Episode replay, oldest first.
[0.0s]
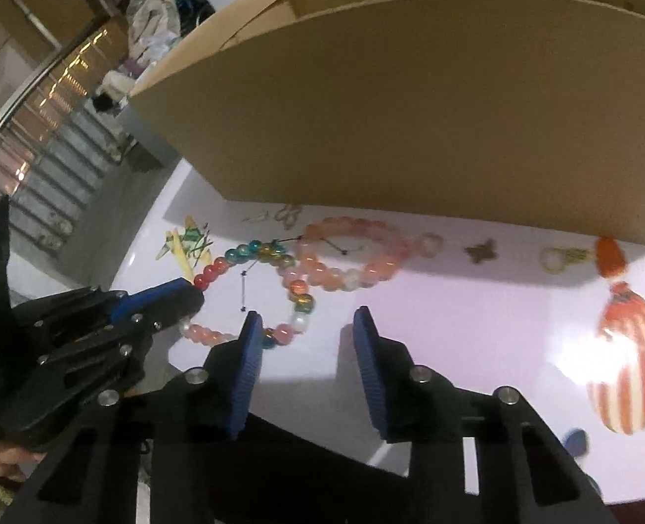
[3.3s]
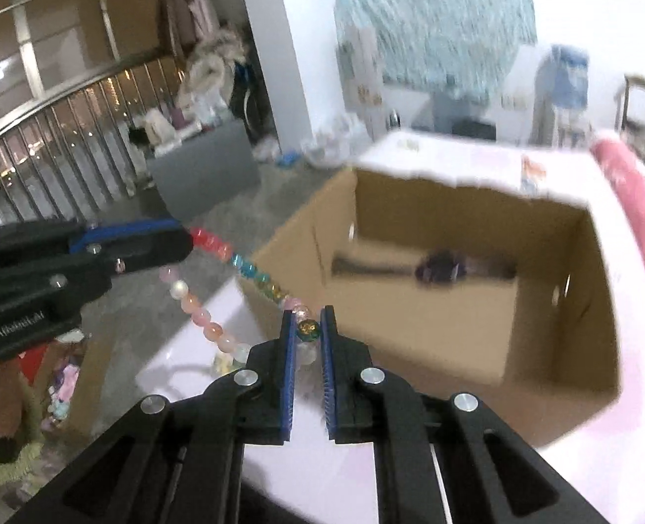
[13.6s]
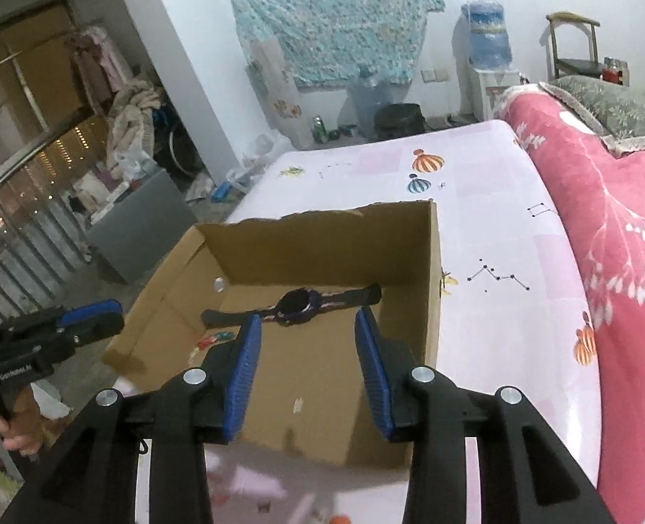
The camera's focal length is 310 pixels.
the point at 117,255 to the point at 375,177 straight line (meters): 1.385
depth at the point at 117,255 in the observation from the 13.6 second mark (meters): 1.305
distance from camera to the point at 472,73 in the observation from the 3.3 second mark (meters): 1.462
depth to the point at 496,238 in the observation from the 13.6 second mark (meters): 0.333
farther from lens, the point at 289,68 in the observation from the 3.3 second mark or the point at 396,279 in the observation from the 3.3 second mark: point at 289,68 in the observation from the 3.3 second mark
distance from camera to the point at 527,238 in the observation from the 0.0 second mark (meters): 0.126
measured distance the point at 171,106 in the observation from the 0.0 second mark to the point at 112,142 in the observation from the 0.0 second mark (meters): 2.418
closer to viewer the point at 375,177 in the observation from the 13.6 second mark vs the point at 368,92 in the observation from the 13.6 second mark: point at 375,177 in the observation from the 13.6 second mark
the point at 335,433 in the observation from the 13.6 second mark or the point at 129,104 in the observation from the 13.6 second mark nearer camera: point at 335,433 in the observation from the 13.6 second mark
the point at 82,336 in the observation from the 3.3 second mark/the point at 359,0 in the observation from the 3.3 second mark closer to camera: point at 82,336 in the observation from the 3.3 second mark
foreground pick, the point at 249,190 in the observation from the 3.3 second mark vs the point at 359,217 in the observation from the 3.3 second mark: point at 359,217 in the observation from the 3.3 second mark
